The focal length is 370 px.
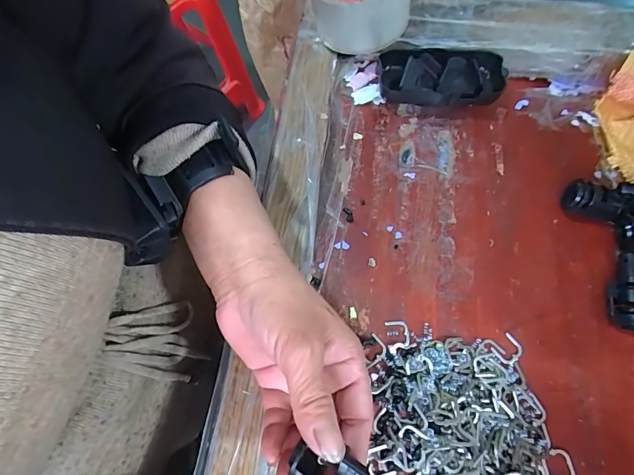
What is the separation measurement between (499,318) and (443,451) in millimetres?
101

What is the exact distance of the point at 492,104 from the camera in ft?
1.09

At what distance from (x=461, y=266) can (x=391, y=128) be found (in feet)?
0.46

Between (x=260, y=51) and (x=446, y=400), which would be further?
(x=260, y=51)

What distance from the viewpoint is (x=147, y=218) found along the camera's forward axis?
8.20 inches

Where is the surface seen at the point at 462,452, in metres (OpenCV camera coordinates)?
(0.091, 0.134, 0.229)

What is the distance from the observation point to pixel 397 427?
241 millimetres

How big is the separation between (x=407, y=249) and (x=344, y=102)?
15.6 cm

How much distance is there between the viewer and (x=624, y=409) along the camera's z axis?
0.25 meters

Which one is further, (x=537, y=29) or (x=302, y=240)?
(x=537, y=29)

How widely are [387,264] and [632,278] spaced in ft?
0.57

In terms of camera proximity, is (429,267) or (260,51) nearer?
(429,267)

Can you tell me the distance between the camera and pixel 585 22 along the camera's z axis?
34.2 cm

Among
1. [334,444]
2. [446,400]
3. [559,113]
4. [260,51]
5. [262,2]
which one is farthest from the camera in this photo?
[260,51]

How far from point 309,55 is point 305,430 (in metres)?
0.32

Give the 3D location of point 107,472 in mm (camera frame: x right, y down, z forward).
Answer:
(-133, 149, 232)

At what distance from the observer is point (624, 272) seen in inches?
10.54

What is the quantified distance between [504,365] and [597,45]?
0.961 feet

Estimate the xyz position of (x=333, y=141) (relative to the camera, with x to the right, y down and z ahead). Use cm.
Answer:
(1.5, -8.4, 32.0)

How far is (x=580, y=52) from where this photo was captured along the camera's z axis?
0.33 metres

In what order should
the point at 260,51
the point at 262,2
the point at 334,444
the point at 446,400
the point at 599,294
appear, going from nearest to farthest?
the point at 334,444 < the point at 446,400 < the point at 599,294 < the point at 262,2 < the point at 260,51

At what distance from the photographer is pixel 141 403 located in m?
0.25

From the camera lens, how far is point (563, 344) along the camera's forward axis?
0.26 meters
